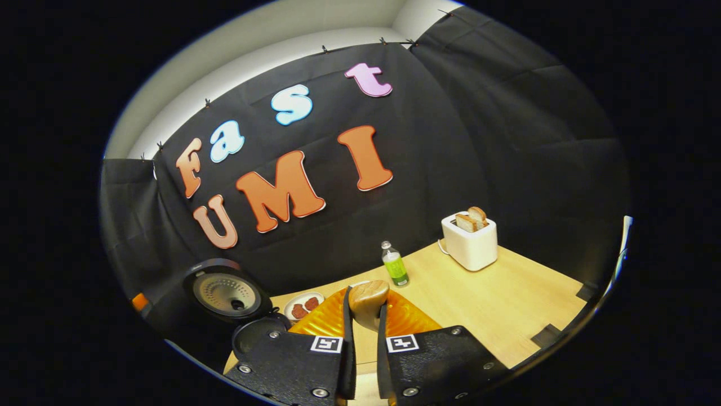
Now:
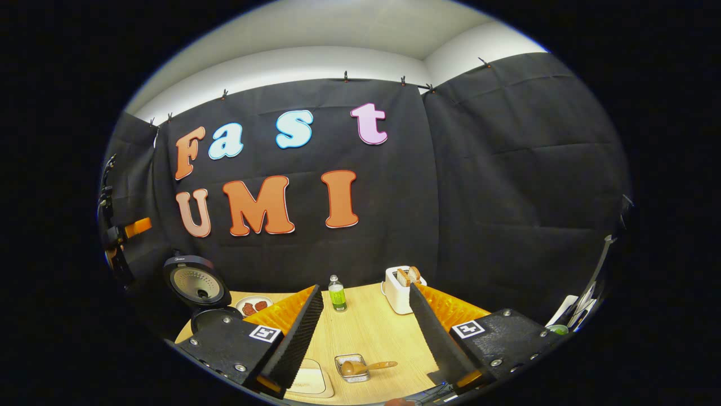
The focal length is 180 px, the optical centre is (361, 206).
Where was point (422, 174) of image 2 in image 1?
[441, 116]
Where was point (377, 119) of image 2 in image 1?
[375, 74]
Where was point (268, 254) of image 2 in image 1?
[304, 242]
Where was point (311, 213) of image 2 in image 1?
[338, 181]
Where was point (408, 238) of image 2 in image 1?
[452, 186]
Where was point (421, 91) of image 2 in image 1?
[405, 46]
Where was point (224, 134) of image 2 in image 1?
[221, 135]
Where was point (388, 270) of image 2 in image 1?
[445, 221]
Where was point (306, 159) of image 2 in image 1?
[315, 127]
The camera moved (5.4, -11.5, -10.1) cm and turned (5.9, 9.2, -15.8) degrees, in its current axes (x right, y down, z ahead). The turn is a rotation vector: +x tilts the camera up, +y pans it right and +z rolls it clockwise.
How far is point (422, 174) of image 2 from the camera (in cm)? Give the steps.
Same point in image 1: (441, 116)
Lens distortion: too large to triangulate
Depth ~ 93.3 cm
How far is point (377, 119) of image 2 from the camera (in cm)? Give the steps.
Same point in image 1: (375, 74)
Lens distortion: too large to triangulate
Depth ~ 85.5 cm
